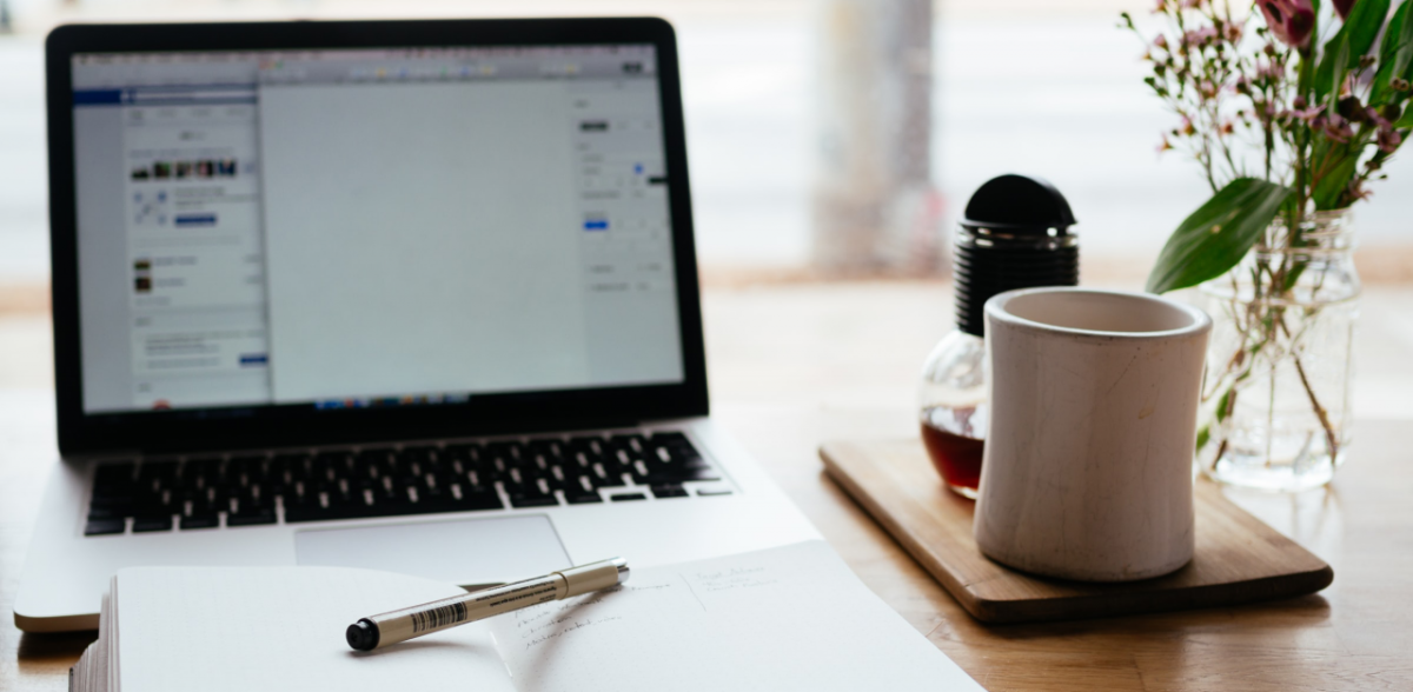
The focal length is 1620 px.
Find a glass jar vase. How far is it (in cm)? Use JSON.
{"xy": [1281, 358], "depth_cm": 73.7}
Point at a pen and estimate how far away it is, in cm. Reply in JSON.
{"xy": [483, 603], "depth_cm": 57.7}
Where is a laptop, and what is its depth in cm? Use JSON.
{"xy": [376, 306], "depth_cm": 79.0}
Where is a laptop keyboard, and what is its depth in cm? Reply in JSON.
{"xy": [395, 483], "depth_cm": 72.6}
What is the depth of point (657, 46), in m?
0.83
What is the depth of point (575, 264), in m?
0.81
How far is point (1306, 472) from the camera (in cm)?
75.4
